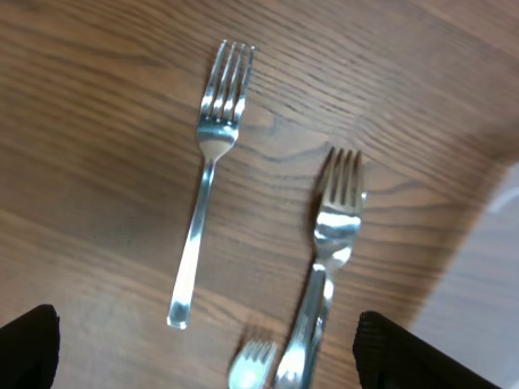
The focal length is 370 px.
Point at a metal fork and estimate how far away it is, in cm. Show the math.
Location: (255, 357)
Opposite edges: (234, 362), (266, 373)
Size in the image = √((266 − 234)² + (373 − 362)²) = 34 px
Actual size ≈ 2.5 cm
Distance = focal length × actual size ÷ size in the image = 370 × 2.5 ÷ 34 = 27.2 cm
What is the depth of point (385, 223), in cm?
24.1
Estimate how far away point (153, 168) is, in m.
0.228
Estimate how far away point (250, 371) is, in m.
0.265
